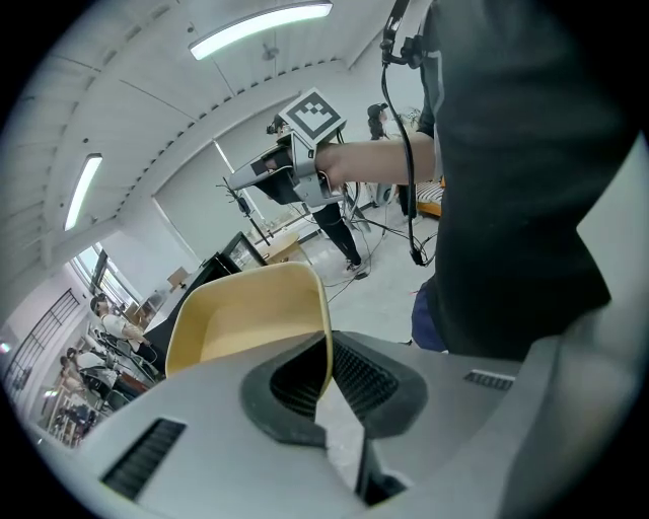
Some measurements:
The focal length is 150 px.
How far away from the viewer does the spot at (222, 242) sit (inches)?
Looks like 108.2 in.
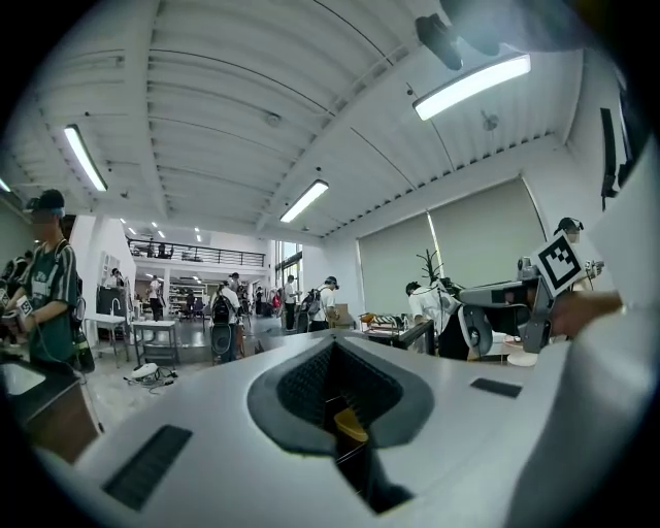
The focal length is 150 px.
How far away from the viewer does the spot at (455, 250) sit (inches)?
Looks like 82.4 in.
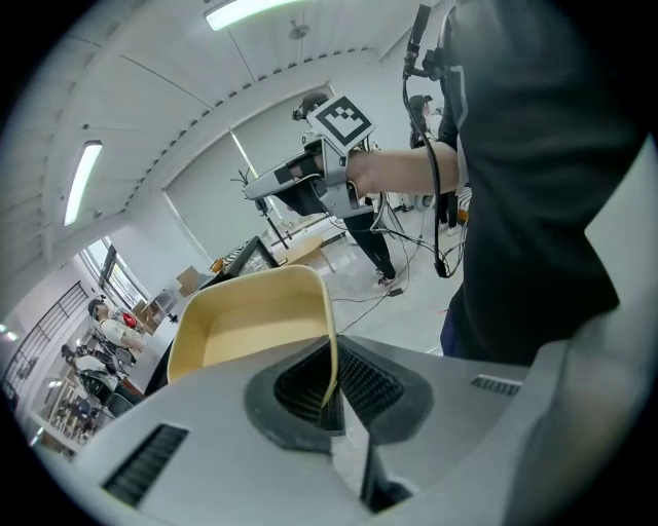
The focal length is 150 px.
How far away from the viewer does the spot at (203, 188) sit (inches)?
Looks like 81.3 in.
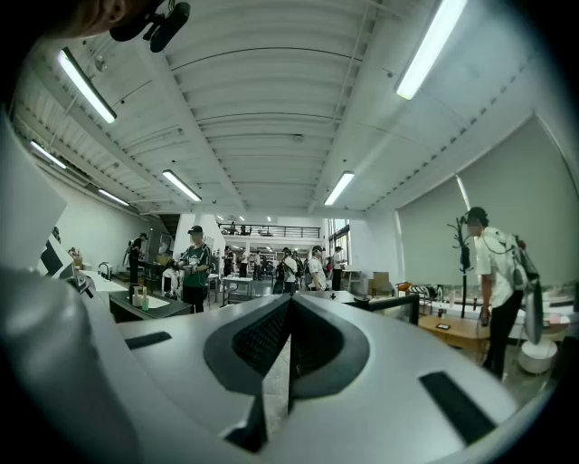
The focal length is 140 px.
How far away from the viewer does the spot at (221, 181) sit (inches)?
Looks like 92.8 in.
